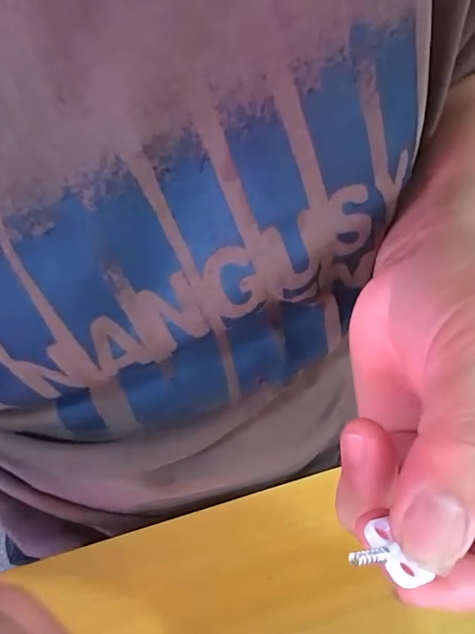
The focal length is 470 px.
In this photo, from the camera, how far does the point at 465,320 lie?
116 mm

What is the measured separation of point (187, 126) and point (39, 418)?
0.479 ft

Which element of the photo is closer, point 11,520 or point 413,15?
point 413,15

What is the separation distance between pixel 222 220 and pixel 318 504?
0.490 feet

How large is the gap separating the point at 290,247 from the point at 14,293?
0.321 ft

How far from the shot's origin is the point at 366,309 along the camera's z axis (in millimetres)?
171

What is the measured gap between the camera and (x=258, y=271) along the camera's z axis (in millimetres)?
192

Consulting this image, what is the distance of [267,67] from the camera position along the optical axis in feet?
0.578

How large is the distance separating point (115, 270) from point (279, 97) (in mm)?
80

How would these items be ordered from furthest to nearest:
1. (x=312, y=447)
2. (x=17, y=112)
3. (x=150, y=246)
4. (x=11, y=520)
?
(x=11, y=520)
(x=312, y=447)
(x=150, y=246)
(x=17, y=112)

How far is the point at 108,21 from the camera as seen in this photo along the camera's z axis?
16.5 centimetres

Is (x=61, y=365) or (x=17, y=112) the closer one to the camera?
(x=17, y=112)

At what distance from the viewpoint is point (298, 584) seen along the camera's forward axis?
21.0 centimetres

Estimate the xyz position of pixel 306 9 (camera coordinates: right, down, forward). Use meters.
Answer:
(0.024, -0.090, 0.172)

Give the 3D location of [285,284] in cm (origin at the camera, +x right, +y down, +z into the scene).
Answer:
(2.0, -1.0, 19.5)

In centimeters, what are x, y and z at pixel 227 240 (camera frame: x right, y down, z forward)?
(-0.2, -2.5, 19.0)

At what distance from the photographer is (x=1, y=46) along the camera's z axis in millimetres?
162

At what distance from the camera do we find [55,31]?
0.538 feet

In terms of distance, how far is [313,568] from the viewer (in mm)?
214

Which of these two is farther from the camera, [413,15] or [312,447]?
[312,447]

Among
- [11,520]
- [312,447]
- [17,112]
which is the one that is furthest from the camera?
[11,520]

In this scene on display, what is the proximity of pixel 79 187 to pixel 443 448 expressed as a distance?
140 mm

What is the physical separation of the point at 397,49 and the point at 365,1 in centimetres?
1.8
